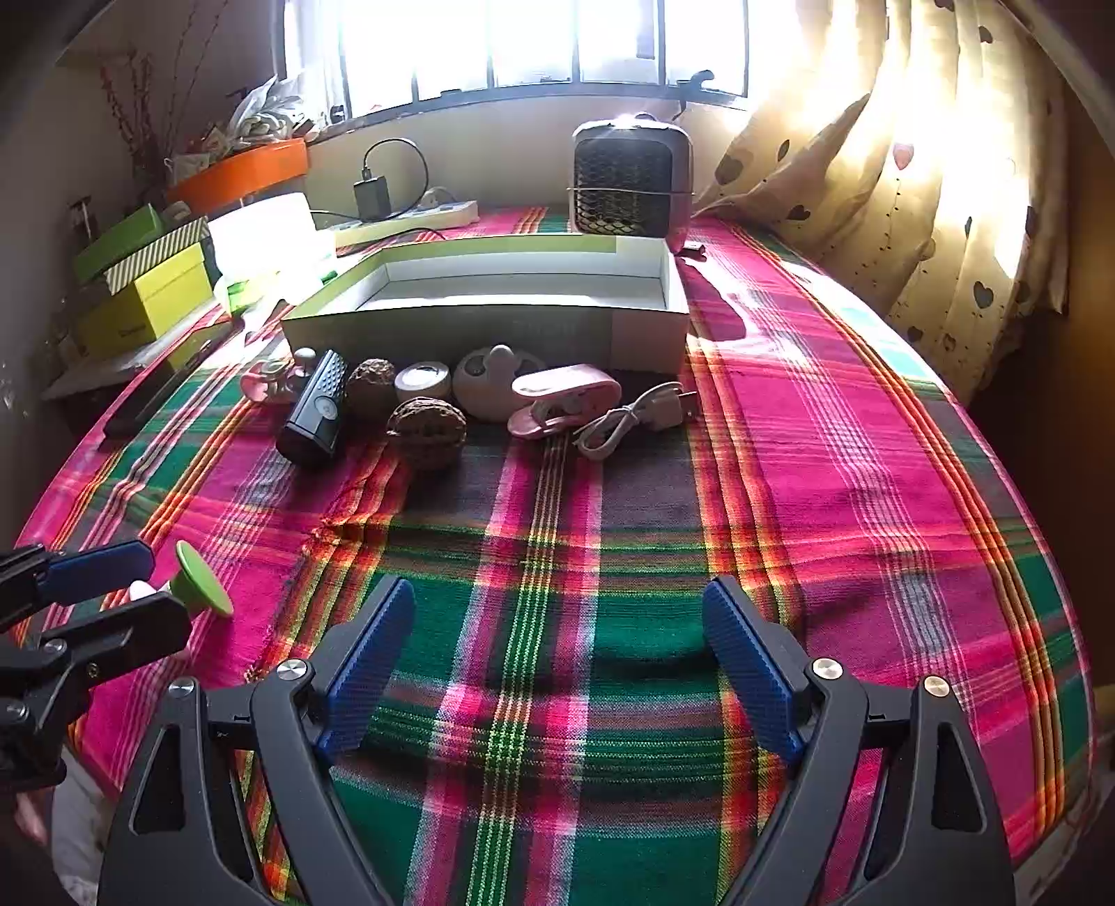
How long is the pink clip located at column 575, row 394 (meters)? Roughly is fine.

about 0.05 meters

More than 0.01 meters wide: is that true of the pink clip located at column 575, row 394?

yes

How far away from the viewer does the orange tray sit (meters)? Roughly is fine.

about 0.43 meters

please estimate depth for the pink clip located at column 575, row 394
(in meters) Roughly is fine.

about 0.17 meters

